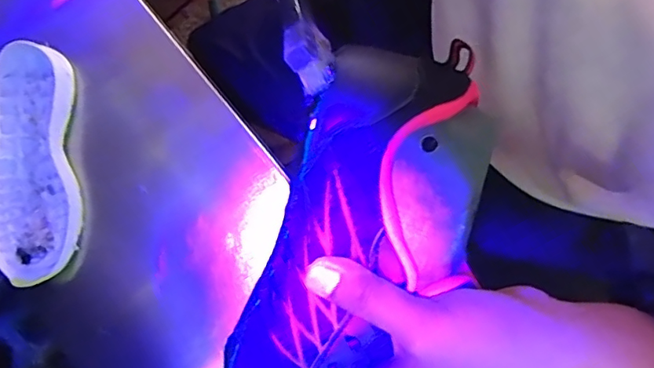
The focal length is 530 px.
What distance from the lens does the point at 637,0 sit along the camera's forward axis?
27.8 centimetres

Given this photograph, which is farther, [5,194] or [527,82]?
[5,194]

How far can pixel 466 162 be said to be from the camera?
26.2 centimetres

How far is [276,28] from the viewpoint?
0.636 meters

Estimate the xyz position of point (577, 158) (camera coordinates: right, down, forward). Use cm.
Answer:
(16.9, -1.7, 35.6)

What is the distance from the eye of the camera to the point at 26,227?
45.7 centimetres

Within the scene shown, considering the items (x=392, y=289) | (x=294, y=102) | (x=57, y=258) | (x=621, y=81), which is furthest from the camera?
(x=294, y=102)

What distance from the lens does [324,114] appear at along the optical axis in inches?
10.37

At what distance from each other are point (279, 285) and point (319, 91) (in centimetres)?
10.2

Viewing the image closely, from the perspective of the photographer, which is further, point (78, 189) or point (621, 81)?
point (78, 189)

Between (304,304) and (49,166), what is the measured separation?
306 mm

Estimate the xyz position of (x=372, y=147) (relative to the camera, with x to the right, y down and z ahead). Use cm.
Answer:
(2.2, -1.7, 25.3)

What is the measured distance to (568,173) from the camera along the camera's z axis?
1.221 ft

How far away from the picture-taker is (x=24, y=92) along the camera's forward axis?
0.467 meters

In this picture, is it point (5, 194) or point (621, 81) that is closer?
point (621, 81)

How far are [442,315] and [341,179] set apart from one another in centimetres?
7.9

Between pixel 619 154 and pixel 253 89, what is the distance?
0.431m

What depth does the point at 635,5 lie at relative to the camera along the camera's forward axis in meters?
0.280

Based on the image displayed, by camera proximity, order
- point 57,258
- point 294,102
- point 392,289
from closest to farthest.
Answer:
point 392,289
point 57,258
point 294,102

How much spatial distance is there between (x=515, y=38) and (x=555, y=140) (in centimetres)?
7.5

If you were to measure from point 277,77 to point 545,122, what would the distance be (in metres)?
0.363

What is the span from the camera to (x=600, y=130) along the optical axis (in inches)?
13.06

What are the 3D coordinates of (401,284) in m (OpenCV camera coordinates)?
(0.037, 0.049, 0.257)
